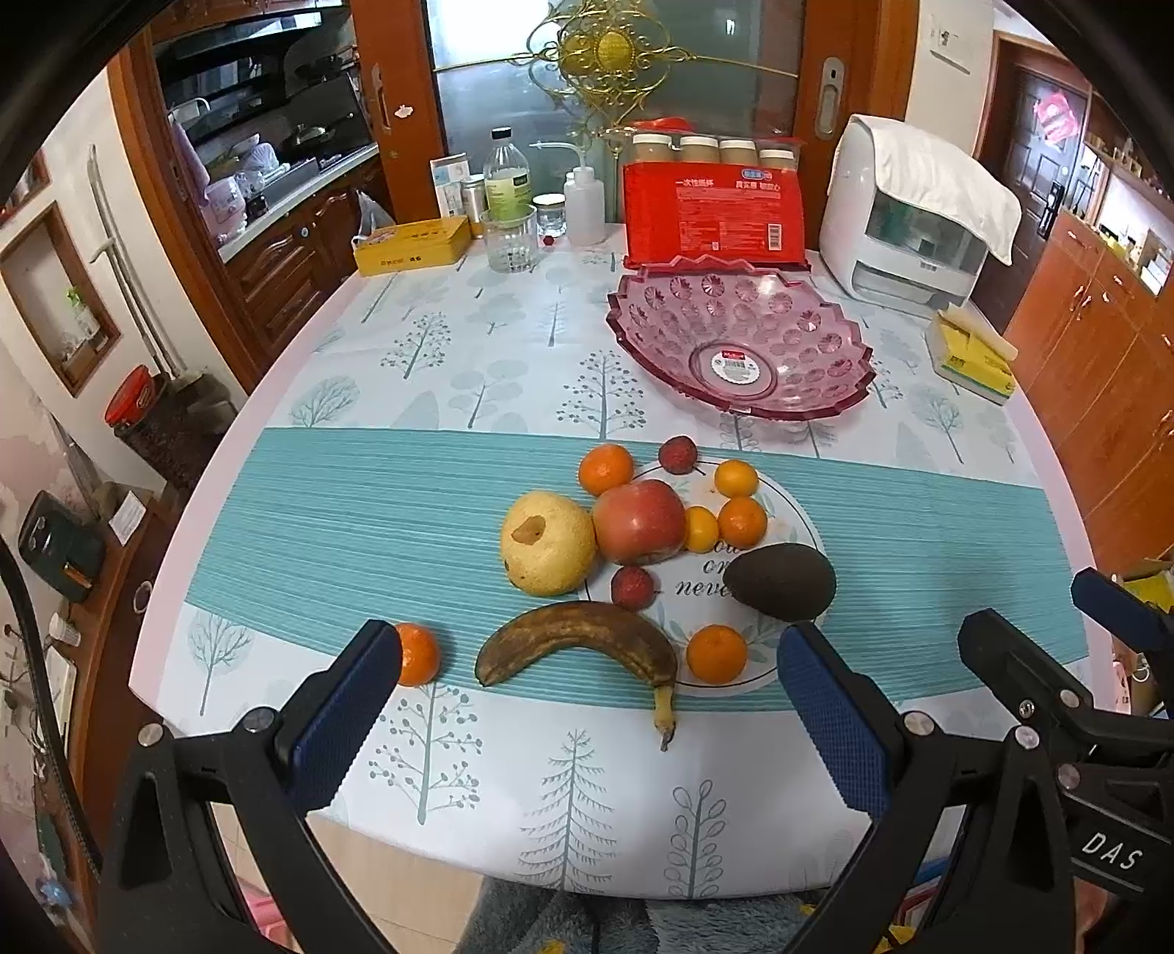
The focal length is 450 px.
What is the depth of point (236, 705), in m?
0.268
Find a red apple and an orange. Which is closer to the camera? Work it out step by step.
Red apple: at (637, 518), depth ≈ 29.9 cm
Orange: at (715, 654), depth ≈ 26.7 cm
Compare the depths: 26.7 < 29.9
Closer: orange
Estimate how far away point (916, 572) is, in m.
0.318
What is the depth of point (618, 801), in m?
0.244
